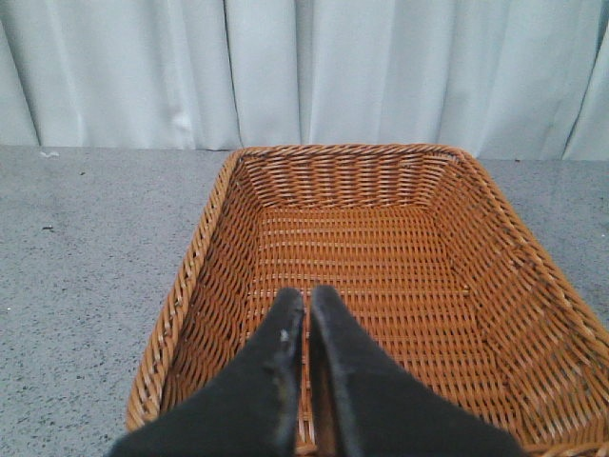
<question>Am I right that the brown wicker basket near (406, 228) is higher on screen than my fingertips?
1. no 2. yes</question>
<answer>2</answer>
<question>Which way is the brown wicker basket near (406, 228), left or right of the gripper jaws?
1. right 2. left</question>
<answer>1</answer>
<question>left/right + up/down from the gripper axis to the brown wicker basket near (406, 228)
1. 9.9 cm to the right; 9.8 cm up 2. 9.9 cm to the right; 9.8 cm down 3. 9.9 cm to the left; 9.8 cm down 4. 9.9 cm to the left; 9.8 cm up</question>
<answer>2</answer>
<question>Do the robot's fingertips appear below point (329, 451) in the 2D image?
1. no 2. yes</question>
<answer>1</answer>
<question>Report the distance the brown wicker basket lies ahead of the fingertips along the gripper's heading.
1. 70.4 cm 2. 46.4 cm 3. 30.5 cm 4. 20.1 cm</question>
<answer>3</answer>
